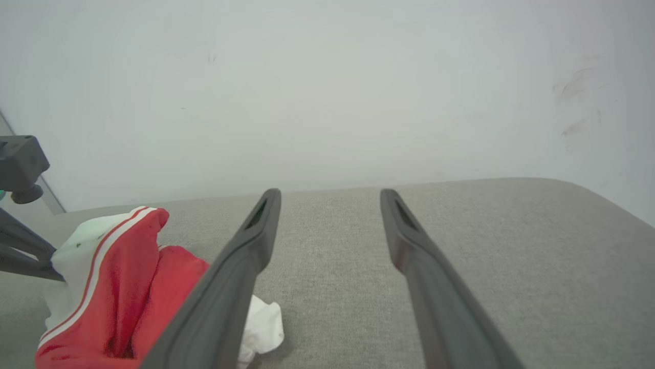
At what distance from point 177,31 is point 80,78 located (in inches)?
11.60

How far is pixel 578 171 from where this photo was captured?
0.546 meters

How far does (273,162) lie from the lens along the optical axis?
61.7cm

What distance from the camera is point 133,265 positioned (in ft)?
0.766

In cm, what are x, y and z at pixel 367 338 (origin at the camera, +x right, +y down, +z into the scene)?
(3.3, 12.6, 19.8)

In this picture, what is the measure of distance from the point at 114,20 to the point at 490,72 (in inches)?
31.15

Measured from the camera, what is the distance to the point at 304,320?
0.218 metres

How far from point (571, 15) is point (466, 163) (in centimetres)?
32.6

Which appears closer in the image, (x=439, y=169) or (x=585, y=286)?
(x=585, y=286)

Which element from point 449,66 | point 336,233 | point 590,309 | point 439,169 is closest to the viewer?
point 590,309

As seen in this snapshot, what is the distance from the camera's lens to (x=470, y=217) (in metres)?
0.321

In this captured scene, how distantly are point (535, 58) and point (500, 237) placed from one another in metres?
0.407

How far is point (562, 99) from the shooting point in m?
0.487

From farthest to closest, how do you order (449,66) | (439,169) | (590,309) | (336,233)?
1. (439,169)
2. (449,66)
3. (336,233)
4. (590,309)

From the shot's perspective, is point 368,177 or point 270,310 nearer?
point 270,310

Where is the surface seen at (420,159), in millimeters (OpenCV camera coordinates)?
(218, -52, 575)

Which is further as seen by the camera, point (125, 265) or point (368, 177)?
point (368, 177)

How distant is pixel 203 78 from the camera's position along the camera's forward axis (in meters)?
0.548

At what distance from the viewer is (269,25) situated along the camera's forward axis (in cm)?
49.1

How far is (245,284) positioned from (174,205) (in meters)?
0.488

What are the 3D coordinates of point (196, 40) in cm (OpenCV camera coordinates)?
(-27.2, -29.8, 51.6)

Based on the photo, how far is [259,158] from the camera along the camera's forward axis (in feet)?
2.022

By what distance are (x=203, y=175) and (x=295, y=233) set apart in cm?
43.9
